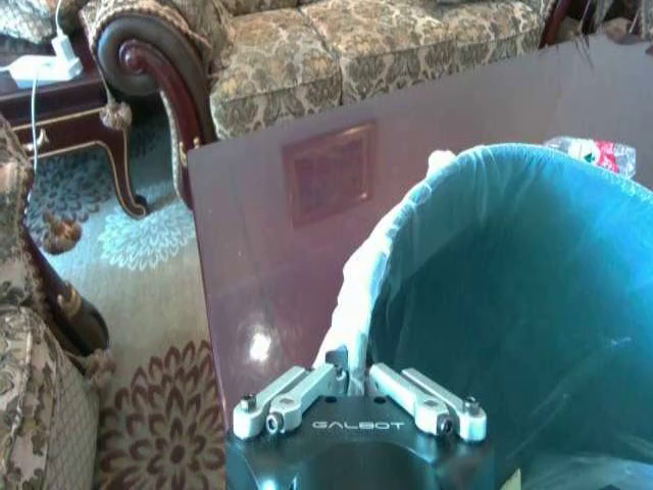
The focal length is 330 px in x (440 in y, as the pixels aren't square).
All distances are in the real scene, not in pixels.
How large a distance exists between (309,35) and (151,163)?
947mm

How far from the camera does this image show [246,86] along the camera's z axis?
125.2 cm

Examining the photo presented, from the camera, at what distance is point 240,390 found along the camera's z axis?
1.709ft

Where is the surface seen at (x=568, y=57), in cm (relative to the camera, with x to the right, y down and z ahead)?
(85.2, -50.8, 117.3)

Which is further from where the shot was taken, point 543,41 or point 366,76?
point 543,41

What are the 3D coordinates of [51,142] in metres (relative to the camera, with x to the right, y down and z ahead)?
(-1.028, -0.289, 1.207)

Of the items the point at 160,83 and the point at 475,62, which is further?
the point at 475,62

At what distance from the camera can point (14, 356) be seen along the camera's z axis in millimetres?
642

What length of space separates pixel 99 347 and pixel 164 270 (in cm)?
35.9

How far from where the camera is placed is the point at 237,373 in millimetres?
538

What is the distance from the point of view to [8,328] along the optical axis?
671 millimetres

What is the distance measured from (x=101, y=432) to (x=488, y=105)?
138.6 cm

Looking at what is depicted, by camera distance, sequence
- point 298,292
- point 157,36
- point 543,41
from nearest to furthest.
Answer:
point 298,292, point 157,36, point 543,41

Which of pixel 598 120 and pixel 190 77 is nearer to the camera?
pixel 598 120

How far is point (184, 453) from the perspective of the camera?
96.0 centimetres

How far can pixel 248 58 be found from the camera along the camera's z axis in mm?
1315

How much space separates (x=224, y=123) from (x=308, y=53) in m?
0.401

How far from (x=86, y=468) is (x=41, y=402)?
0.300 metres

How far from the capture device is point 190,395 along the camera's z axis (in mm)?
1054

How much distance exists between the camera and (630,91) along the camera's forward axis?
3.360 ft

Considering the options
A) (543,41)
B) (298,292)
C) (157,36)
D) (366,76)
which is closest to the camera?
(298,292)

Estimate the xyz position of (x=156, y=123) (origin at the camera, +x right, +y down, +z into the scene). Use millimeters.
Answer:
(-1004, -537, 1896)

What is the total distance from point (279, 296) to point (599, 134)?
36.51 inches
